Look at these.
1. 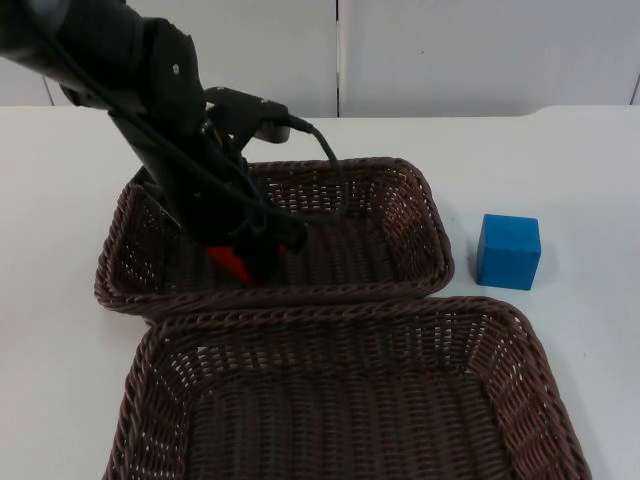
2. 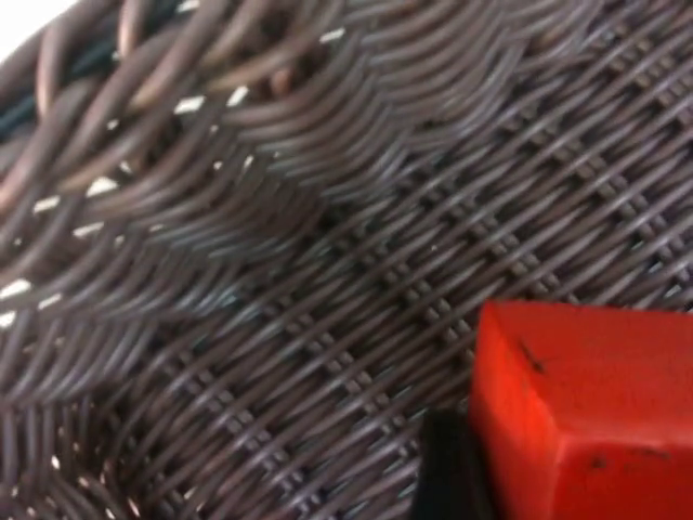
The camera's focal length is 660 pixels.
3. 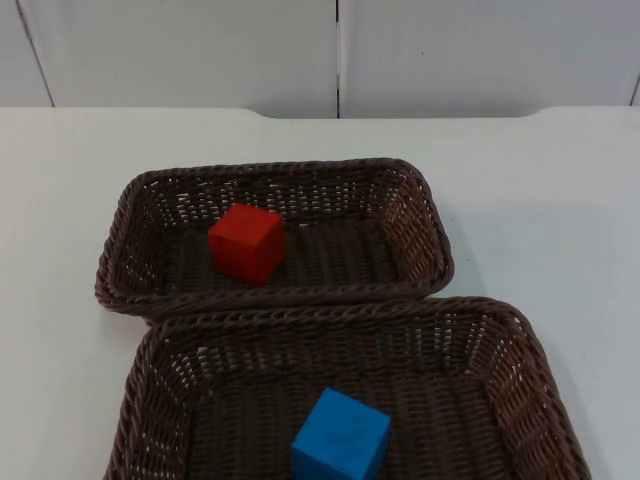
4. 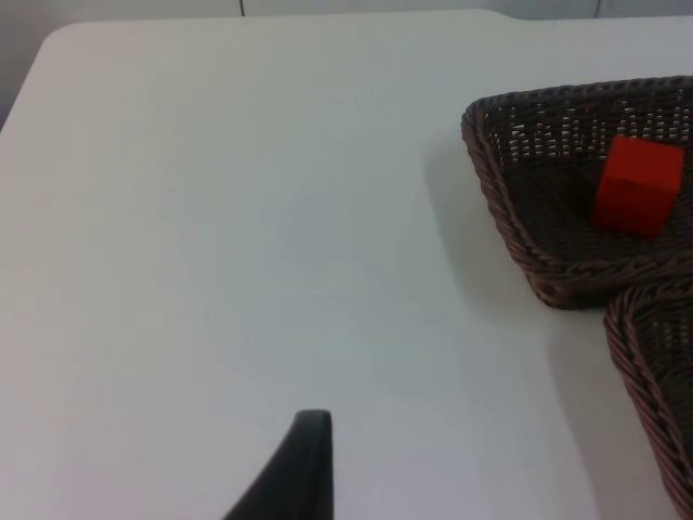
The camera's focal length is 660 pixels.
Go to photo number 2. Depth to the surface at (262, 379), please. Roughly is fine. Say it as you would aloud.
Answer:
Fourteen centimetres
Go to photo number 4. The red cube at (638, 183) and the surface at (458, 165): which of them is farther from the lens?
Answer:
The surface at (458, 165)
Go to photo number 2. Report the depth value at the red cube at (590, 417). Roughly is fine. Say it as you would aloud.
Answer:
Seven centimetres
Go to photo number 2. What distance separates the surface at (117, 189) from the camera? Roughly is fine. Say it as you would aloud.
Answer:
Ten centimetres
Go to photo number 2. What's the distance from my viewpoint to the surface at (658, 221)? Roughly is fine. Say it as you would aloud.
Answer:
Thirteen centimetres
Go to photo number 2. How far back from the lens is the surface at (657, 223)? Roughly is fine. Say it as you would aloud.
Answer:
Thirteen centimetres
